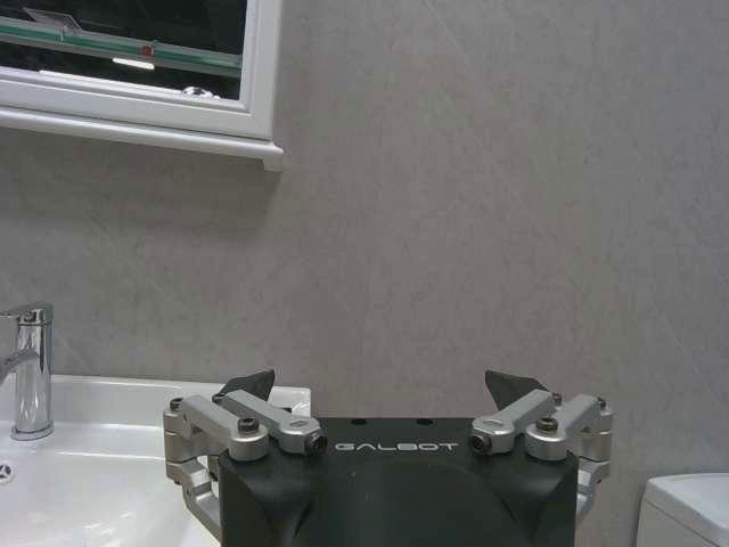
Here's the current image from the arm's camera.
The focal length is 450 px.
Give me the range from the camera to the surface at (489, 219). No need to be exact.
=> around 0.76 m
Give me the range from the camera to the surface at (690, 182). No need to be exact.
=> around 0.81 m
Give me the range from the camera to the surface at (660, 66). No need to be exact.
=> around 0.78 m
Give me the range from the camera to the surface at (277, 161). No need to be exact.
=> around 0.64 m
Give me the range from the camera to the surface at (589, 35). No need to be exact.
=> around 0.76 m
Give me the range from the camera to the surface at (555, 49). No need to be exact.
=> around 0.76 m
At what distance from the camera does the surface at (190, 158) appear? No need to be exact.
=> around 0.69 m
